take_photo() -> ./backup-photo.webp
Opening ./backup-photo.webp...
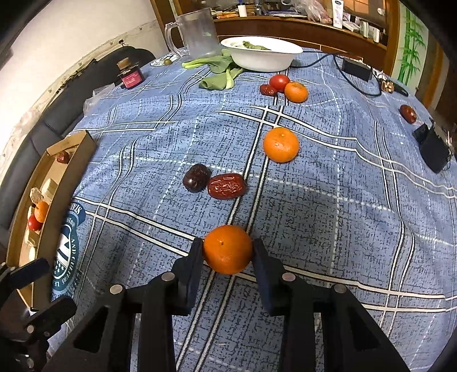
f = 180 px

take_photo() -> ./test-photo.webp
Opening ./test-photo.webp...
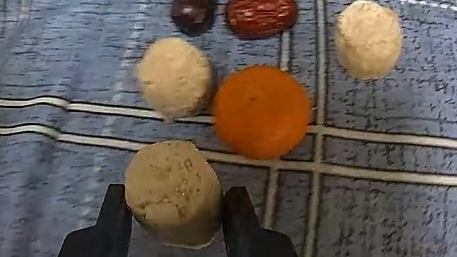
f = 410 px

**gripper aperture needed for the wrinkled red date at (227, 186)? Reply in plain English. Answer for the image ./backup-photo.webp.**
Width-wise, the wrinkled red date at (227, 186) comes in at 2.0 centimeters.

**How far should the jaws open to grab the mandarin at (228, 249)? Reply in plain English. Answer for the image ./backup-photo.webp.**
The mandarin at (228, 249) has a width of 3.2 centimeters.

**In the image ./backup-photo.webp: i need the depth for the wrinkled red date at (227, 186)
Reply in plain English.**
The depth of the wrinkled red date at (227, 186) is 13.8 centimeters.

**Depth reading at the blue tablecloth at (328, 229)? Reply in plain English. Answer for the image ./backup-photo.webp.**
Relative to the camera, the blue tablecloth at (328, 229) sits at a depth of 12.1 centimeters.

